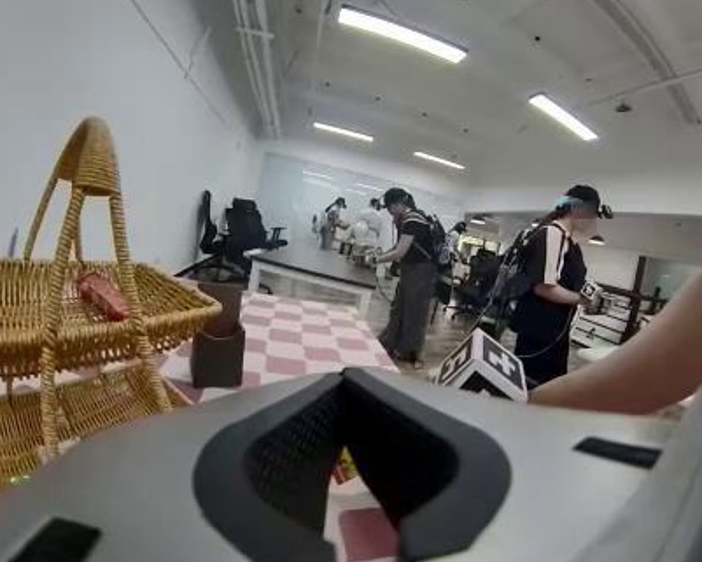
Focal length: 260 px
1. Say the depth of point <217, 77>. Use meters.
2.28 meters.
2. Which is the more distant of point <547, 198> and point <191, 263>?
Point <547, 198>.
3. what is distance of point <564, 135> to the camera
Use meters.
3.37 meters.
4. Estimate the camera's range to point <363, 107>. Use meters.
4.41 meters.
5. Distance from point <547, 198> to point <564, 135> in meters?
1.15 meters.
